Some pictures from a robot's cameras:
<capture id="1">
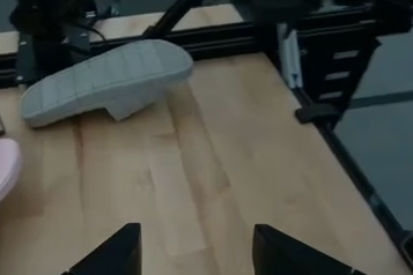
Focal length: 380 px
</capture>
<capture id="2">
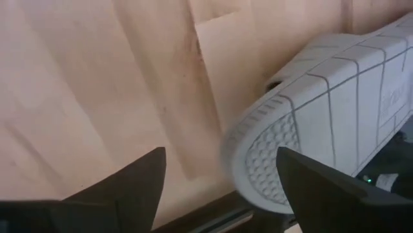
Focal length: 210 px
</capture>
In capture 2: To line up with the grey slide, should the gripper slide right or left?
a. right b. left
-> a
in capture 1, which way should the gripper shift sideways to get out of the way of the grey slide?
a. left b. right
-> b
